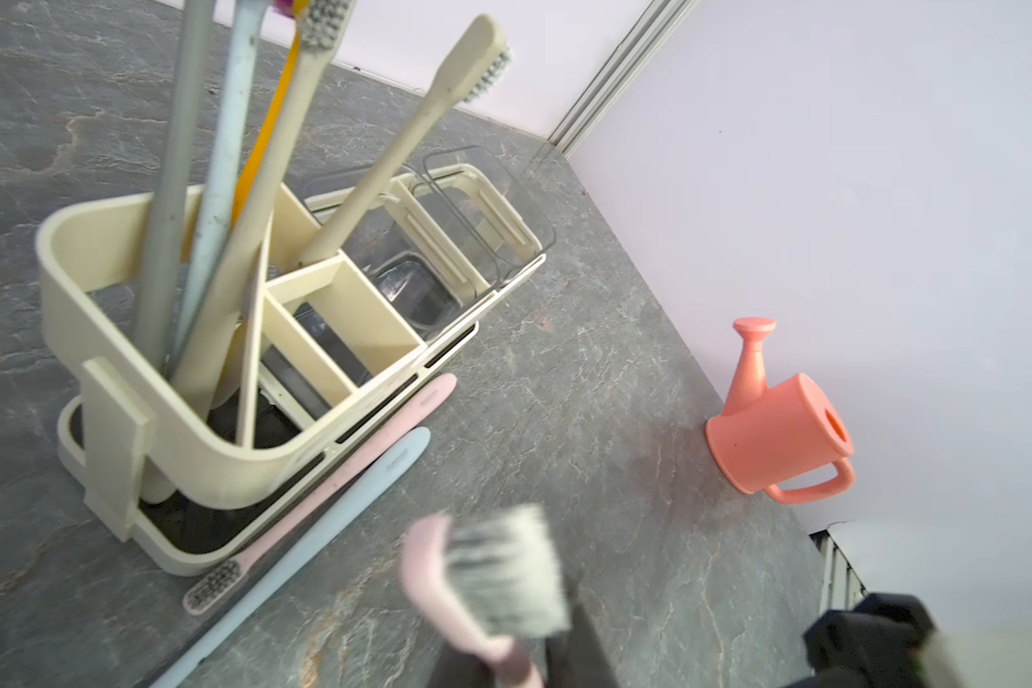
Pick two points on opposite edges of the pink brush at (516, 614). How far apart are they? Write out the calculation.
True size ≈ 2.0 cm
Edges: (439, 631), (567, 604)
Apparent size = √((567 − 439)² + (631 − 604)²) = 131 px
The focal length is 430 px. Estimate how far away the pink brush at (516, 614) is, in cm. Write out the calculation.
Distance = focal length × true size / apparent size = 430 × 2.0 / 131 = 6.6 cm
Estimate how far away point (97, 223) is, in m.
0.11
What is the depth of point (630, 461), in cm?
40.4
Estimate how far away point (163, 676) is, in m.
0.15
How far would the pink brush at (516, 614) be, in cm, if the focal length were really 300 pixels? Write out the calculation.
Distance = focal length × true size / apparent size = 300 × 2.0 / 131 = 4.6 cm
